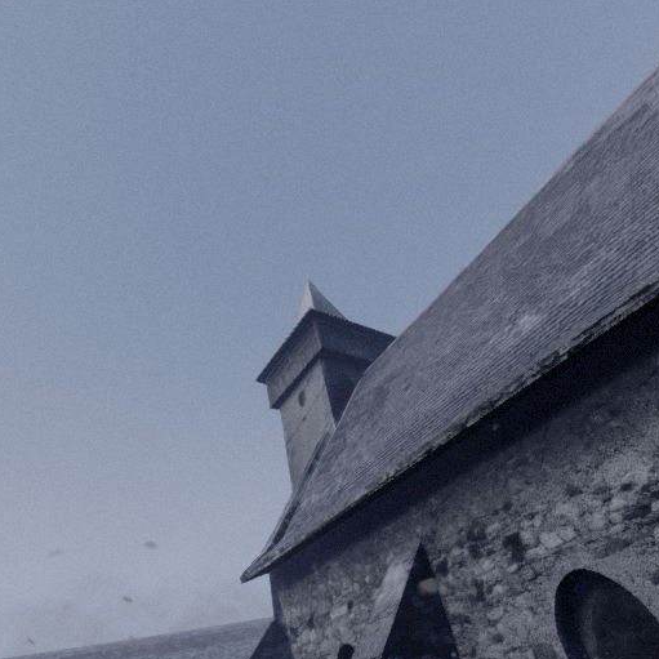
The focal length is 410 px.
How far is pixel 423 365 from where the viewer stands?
908cm

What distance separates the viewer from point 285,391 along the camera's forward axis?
1554 centimetres

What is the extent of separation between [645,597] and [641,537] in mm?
525

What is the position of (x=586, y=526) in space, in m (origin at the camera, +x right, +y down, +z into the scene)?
(2.68, 2.09, 4.23)

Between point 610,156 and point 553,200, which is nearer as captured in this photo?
point 610,156

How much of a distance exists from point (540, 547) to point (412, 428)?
2828 millimetres

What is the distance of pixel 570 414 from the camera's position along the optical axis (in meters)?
4.65

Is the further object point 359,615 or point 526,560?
point 359,615

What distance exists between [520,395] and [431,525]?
2.37 meters

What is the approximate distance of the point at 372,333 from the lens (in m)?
16.5

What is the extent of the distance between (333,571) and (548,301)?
5.89 meters

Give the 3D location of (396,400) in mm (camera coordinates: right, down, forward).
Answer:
(1470, 1609, 9040)

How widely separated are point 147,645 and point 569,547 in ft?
84.5

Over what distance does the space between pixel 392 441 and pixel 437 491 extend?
1.69 metres

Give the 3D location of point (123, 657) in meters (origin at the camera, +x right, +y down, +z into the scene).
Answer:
(-10.76, 17.13, 20.16)

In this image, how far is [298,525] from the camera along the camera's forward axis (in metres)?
8.94

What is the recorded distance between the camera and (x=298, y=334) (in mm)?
15653

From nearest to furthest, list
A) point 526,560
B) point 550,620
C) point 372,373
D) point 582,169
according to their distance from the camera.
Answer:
point 550,620 < point 526,560 < point 582,169 < point 372,373

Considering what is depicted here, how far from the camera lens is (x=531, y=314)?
6.15 metres

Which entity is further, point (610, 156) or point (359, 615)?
point (610, 156)

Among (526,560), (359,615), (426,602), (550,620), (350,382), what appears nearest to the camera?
(550,620)

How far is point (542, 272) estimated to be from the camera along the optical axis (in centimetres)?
691

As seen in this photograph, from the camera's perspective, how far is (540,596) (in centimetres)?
439
